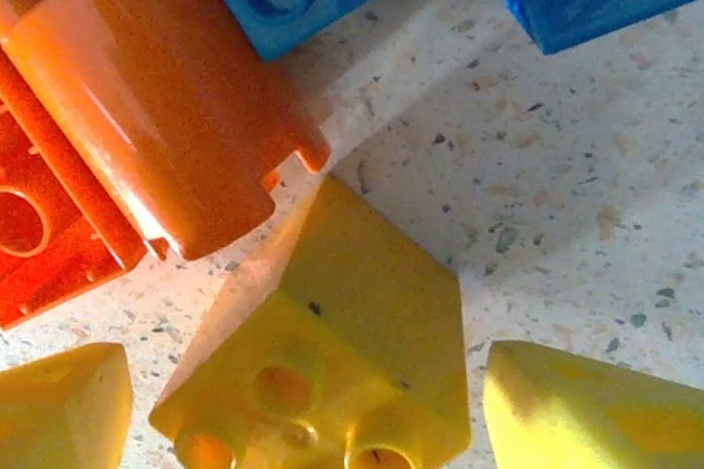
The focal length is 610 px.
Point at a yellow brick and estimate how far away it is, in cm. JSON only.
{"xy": [318, 383], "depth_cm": 7.4}
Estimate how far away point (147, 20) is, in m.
0.075
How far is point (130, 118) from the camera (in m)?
0.077
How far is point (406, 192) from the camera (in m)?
0.105
